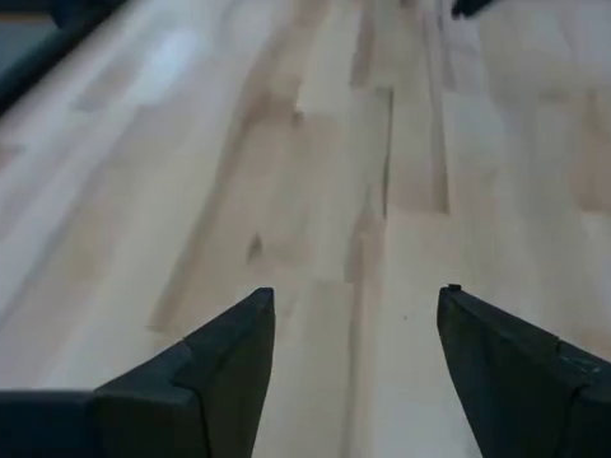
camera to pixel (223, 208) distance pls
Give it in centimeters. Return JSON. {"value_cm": 28.4}
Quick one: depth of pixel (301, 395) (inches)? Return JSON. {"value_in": 7.8}
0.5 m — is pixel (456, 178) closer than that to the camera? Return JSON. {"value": true}
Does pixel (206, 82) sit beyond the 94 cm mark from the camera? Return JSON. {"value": false}
